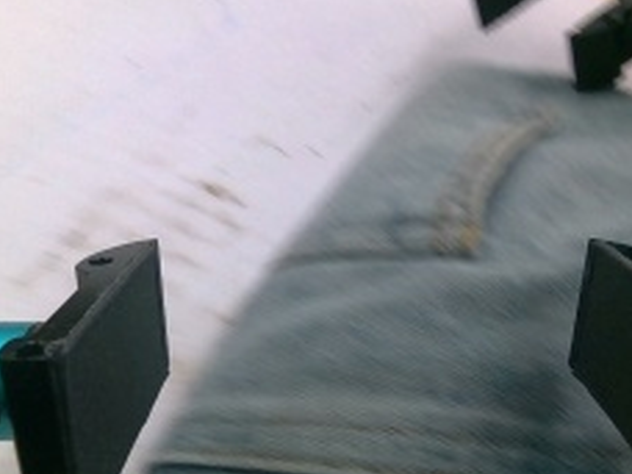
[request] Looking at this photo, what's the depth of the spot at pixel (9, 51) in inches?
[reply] ~9.7in
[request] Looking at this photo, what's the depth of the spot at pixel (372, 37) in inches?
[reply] ~12.1in
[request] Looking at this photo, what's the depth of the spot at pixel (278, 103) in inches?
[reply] ~10.0in
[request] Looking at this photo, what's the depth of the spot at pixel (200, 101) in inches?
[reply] ~9.7in
